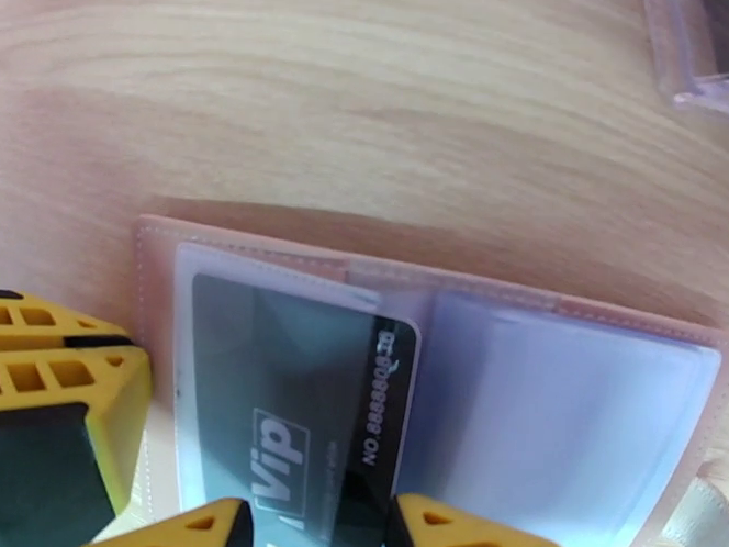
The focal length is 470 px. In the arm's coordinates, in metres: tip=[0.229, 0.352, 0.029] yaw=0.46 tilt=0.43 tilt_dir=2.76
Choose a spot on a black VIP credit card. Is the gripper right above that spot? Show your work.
Black VIP credit card: at (298, 425)
Going straight down, the gripper lands at: (328, 503)
Error right in the picture ≈ -0.007 m
Error up in the picture ≈ 0.019 m
Picture right, in the arm's axes = (cos(yaw), sin(yaw)) = (cos(0.46), sin(0.46)) = (0.896, 0.444)
Picture up, in the arm's axes = (-sin(yaw), cos(yaw)) = (-0.444, 0.896)
Move = error right × picture right + error up × picture up = -0.007 × (0.896, 0.444) + 0.019 × (-0.444, 0.896) = (-0.015, 0.014) m
New position = tip + move = (0.229, 0.352) + (-0.015, 0.014) = (0.214, 0.366) m
Distance to move = √((-0.015)² + 0.014²) = 0.021 m
Lined up (within 0.02 m)? 0.021 ≥ 0.02, so no
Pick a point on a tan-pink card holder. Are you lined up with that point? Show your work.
Tan-pink card holder: at (155, 304)
Going straight down, the gripper lands at: (328, 503)
Error right in the picture ≈ -0.052 m
Error up in the picture ≈ 0.039 m
Picture right, in the arm's axes = (cos(yaw), sin(yaw)) = (cos(0.46), sin(0.46)) = (0.896, 0.444)
Picture up, in the arm's axes = (-sin(yaw), cos(yaw)) = (-0.444, 0.896)
Move = error right × picture right + error up × picture up = -0.052 × (0.896, 0.444) + 0.039 × (-0.444, 0.896) = (-0.064, 0.012) m
New position = tip + move = (0.229, 0.352) + (-0.064, 0.012) = (0.165, 0.364) m
Distance to move = √((-0.064)² + 0.012²) = 0.065 m
Lined up (within 0.02 m)? 0.065 ≥ 0.02, so no
